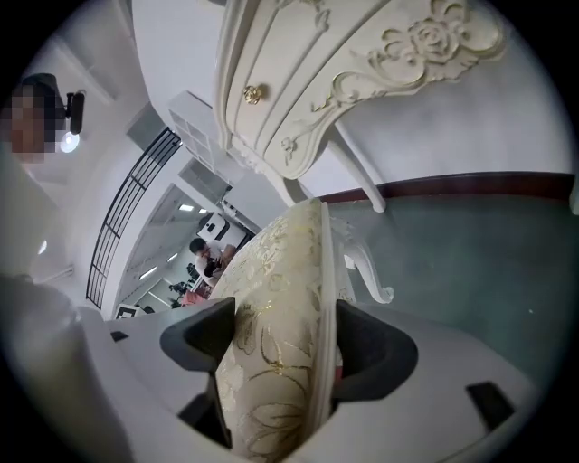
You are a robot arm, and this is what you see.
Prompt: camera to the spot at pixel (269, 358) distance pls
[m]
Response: Roughly 0.07m

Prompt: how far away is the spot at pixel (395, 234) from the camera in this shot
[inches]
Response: Roughly 19in

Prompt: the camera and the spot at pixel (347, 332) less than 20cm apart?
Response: Yep

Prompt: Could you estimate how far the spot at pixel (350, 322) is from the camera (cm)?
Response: Roughly 7cm

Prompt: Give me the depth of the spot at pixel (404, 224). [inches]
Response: Roughly 19in

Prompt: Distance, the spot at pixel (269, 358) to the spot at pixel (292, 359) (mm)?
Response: Roughly 18mm

